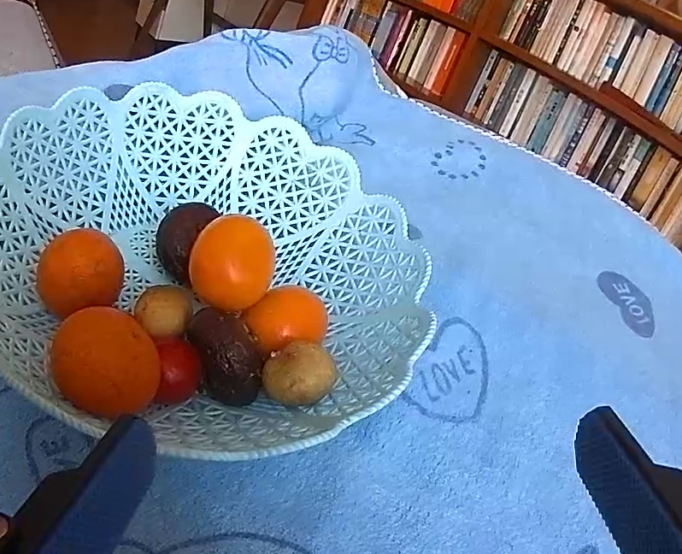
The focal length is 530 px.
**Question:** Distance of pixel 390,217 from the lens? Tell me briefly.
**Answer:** Seen from the camera, pixel 390,217 lies at a depth of 27.0 centimetres.

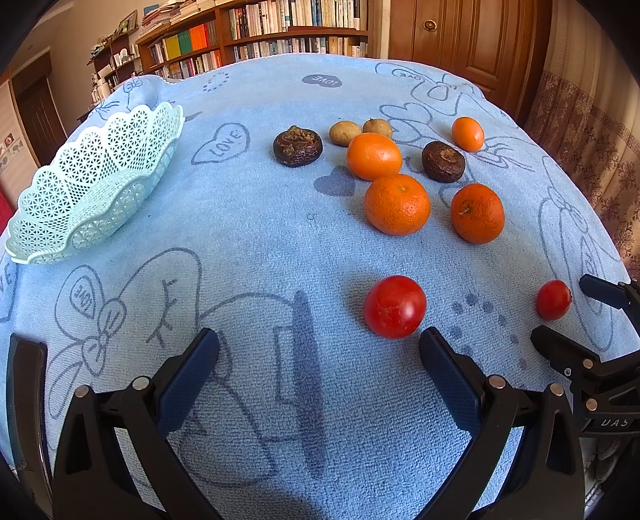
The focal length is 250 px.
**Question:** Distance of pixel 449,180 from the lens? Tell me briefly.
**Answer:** Seen from the camera, pixel 449,180 lies at a depth of 16.9 centimetres.

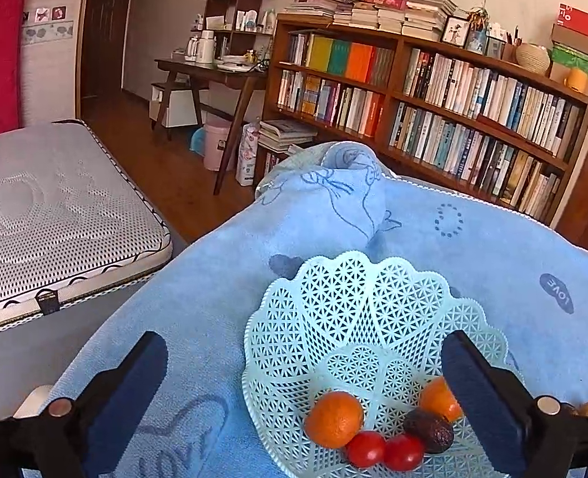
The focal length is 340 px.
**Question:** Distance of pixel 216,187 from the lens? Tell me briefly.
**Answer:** Seen from the camera, pixel 216,187 lies at a depth of 207.0 centimetres.

